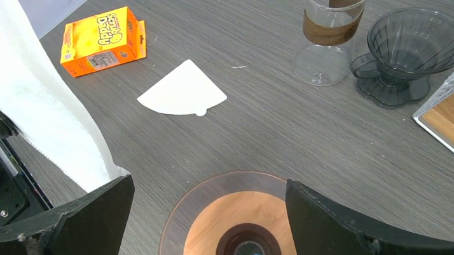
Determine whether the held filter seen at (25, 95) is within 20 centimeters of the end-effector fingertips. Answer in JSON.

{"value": true}

